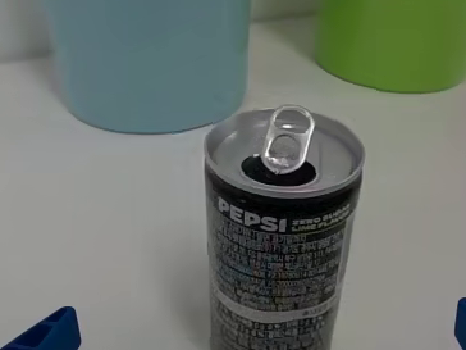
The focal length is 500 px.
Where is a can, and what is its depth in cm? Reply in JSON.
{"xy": [284, 246], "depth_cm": 15.5}
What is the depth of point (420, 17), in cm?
41.2
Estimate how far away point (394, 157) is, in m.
0.35
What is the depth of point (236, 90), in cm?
39.4
